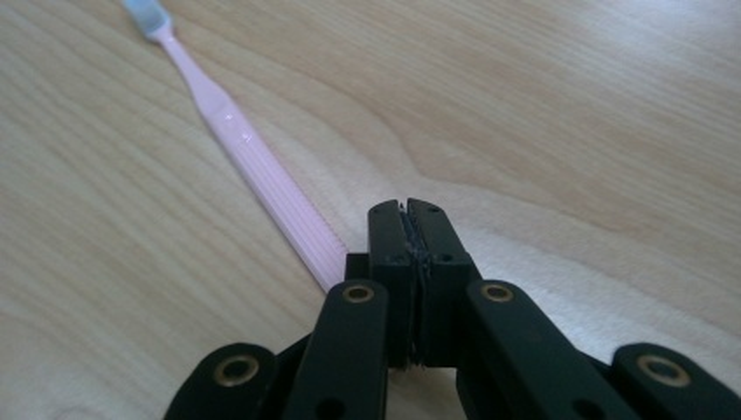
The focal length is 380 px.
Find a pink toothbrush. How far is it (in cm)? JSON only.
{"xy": [252, 165], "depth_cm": 13.4}
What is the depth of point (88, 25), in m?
0.169
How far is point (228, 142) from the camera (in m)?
0.138
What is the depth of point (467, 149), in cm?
12.8
